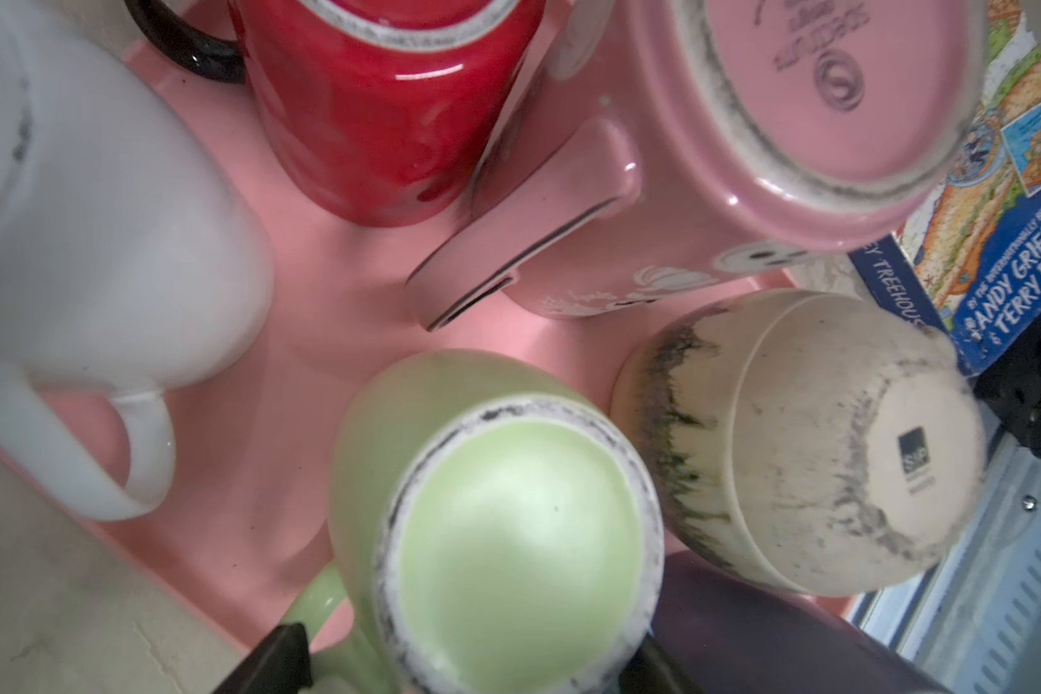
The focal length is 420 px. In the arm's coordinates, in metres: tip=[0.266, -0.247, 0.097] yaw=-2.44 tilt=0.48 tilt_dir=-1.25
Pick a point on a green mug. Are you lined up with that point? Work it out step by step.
Green mug: at (498, 565)
Where the gripper would land: (455, 609)
Offset right in the image ≈ 0.004 m
Offset up in the image ≈ 0.017 m
Image right, in the arm's axes = (cos(yaw), sin(yaw)) = (cos(-2.44), sin(-2.44)) = (-0.764, -0.645)
Image up, in the arm's axes = (-sin(yaw), cos(yaw)) = (0.645, -0.764)
Move = offset right × image right + offset up × image up = 0.004 × (-0.764, -0.645) + 0.017 × (0.645, -0.764) = (0.008, -0.016) m
New position = tip + move = (0.266, -0.247) + (0.008, -0.016) = (0.274, -0.263) m
Length of the move = √(0.008² + (-0.016)²) = 0.018 m
Lined up (within 0.02 m)? 0.018 < 0.02, so yes
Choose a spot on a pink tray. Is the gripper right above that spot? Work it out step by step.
Pink tray: at (233, 544)
Where the gripper would land: (455, 609)
Offset right in the image ≈ -0.069 m
Offset up in the image ≈ -0.014 m (as if seen from straight overhead; perspective puts the point's pixel above the landing spot)
Image right, in the arm's axes = (cos(yaw), sin(yaw)) = (cos(-2.44), sin(-2.44)) = (-0.764, -0.645)
Image up, in the arm's axes = (-sin(yaw), cos(yaw)) = (0.645, -0.764)
Move = offset right × image right + offset up × image up = -0.069 × (-0.764, -0.645) + (-0.014) × (0.645, -0.764) = (0.044, 0.055) m
New position = tip + move = (0.266, -0.247) + (0.044, 0.055) = (0.310, -0.192) m
Length of the move = √(0.044² + 0.055²) = 0.070 m
Lined up (within 0.02 m)? 0.070 ≥ 0.02, so no
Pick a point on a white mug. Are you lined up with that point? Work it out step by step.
White mug: at (74, 253)
Where the gripper would land: (455, 609)
Offset right in the image ≈ -0.068 m
Offset up in the image ≈ 0.069 m
Image right, in the arm's axes = (cos(yaw), sin(yaw)) = (cos(-2.44), sin(-2.44)) = (-0.764, -0.645)
Image up, in the arm's axes = (-sin(yaw), cos(yaw)) = (0.645, -0.764)
Move = offset right × image right + offset up × image up = -0.068 × (-0.764, -0.645) + 0.069 × (0.645, -0.764) = (0.096, -0.009) m
New position = tip + move = (0.266, -0.247) + (0.096, -0.009) = (0.362, -0.256) m
Length of the move = √(0.096² + (-0.009)²) = 0.096 m
Lined up (within 0.02 m)? 0.096 ≥ 0.02, so no
